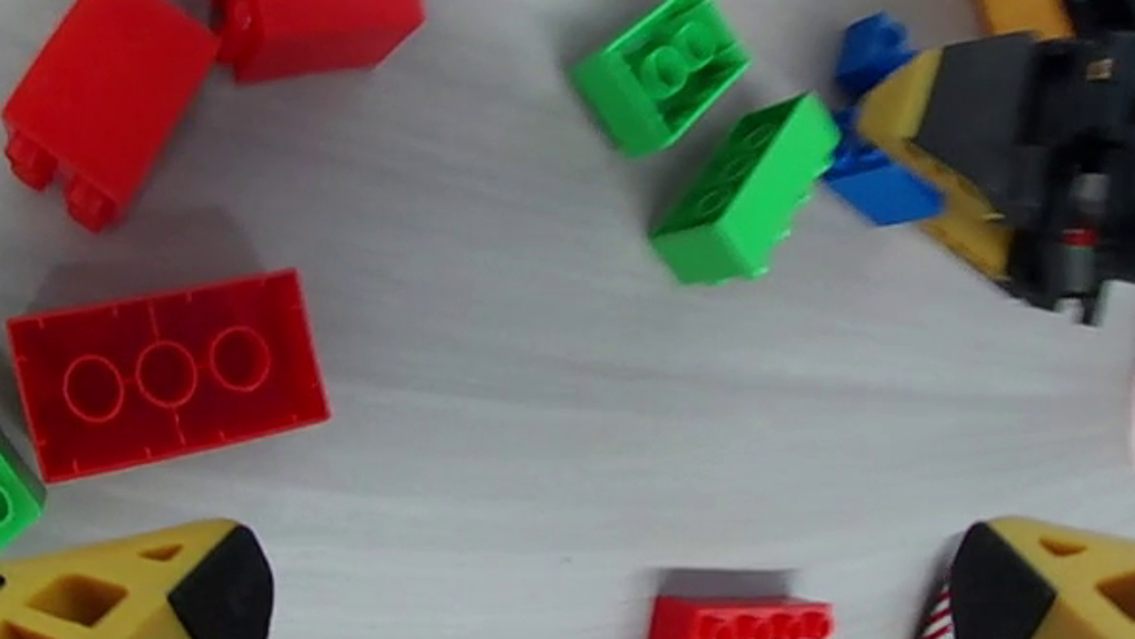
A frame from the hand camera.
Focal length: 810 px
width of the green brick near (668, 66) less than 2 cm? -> Nope.
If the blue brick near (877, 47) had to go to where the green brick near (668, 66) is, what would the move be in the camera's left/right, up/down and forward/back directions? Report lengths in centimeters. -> Left 9 cm, down 2 cm, back 7 cm.
